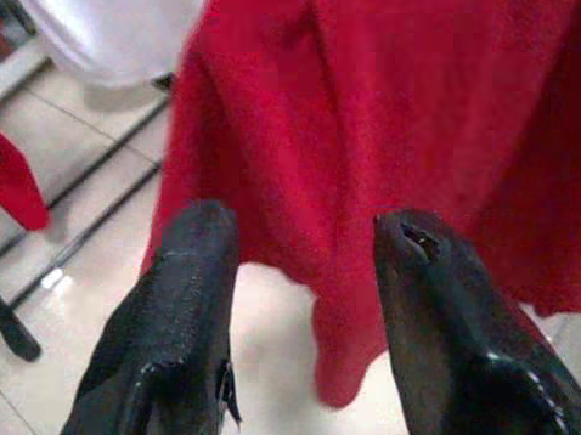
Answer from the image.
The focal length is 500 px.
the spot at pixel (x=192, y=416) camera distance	65 mm
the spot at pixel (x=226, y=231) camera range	85 mm
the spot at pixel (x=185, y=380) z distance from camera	61 mm
